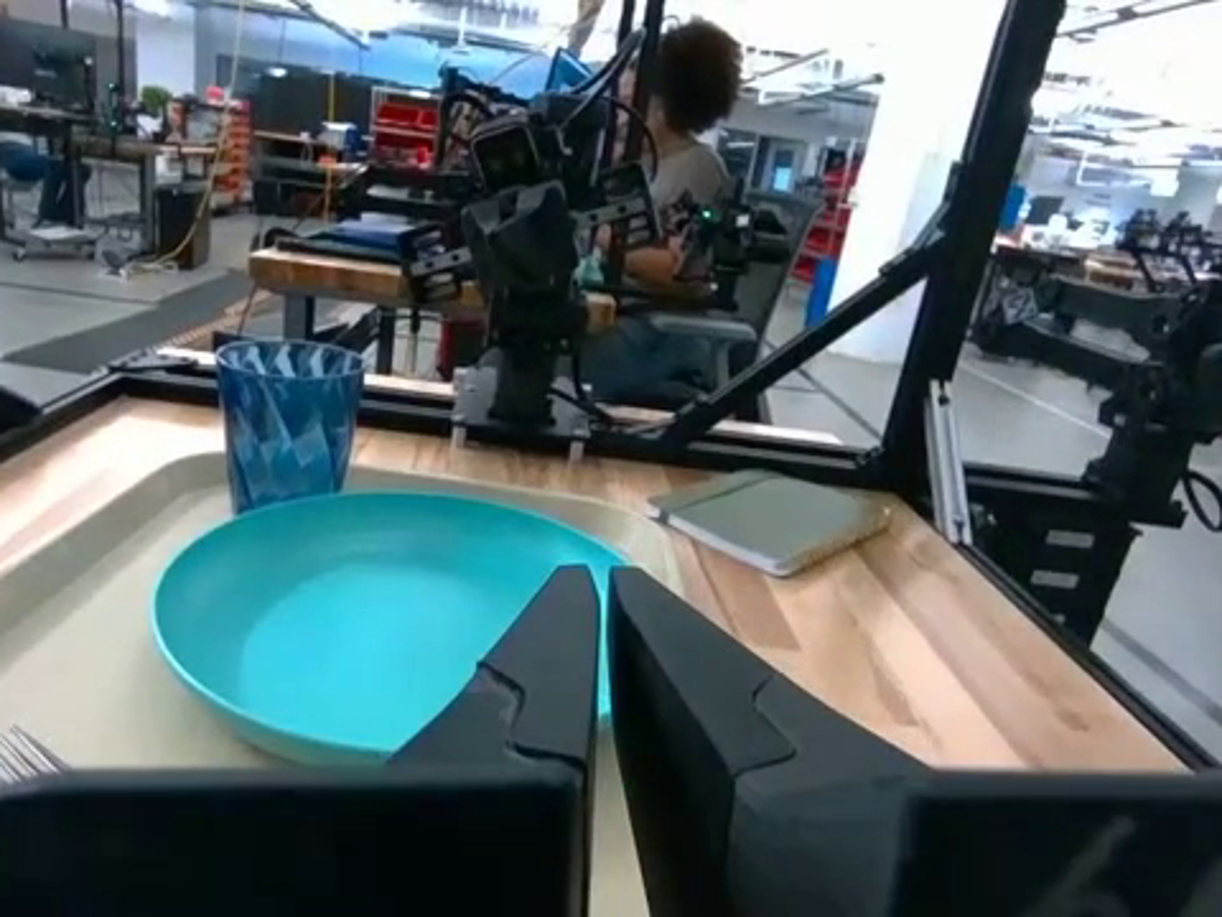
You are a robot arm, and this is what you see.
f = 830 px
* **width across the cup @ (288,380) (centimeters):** 7.6
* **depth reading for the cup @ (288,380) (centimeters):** 47.5
